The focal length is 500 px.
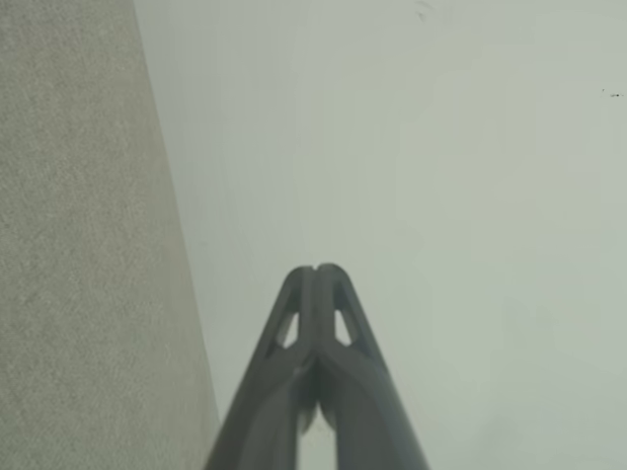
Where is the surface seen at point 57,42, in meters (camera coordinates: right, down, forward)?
(-0.128, -0.097, 0.252)

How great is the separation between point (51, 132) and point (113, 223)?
0.077 m

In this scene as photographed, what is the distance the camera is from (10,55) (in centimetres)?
21.6

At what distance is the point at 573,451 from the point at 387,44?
33.01 inches

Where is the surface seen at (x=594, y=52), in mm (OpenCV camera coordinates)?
(330, -216, 564)

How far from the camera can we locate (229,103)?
2.006 feet

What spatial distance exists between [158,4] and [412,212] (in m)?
0.401

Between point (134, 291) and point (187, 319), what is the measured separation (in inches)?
4.49

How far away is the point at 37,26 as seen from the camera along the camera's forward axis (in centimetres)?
23.6

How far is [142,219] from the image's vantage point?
0.353 m

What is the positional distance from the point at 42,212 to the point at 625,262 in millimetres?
774

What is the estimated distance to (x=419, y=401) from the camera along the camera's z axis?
0.885 metres

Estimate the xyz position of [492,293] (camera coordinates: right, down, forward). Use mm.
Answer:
(278, 90, 756)

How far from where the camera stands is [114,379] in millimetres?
302

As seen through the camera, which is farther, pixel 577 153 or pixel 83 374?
pixel 577 153

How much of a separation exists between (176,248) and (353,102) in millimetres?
300

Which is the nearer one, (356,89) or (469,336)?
(356,89)

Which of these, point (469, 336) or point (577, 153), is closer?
point (577, 153)

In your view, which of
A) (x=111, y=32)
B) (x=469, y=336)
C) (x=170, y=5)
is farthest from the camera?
(x=469, y=336)

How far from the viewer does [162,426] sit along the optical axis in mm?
378

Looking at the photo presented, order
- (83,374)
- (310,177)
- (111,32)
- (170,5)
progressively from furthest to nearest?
1. (310,177)
2. (170,5)
3. (111,32)
4. (83,374)

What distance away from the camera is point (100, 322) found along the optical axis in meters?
0.288

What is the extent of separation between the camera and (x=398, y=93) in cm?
59.8
